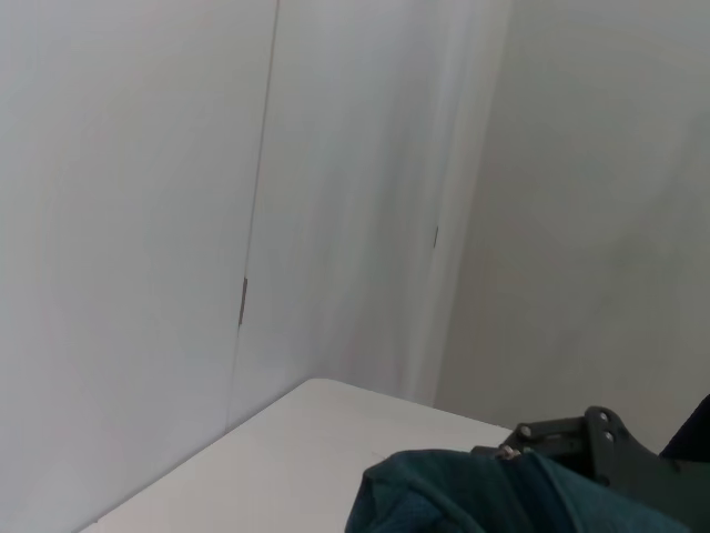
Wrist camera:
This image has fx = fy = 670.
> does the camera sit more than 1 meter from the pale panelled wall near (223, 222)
no
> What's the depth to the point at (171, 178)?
0.452 meters
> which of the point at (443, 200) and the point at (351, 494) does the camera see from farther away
the point at (443, 200)
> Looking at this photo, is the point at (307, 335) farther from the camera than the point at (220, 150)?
yes
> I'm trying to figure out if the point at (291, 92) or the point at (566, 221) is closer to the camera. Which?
the point at (291, 92)
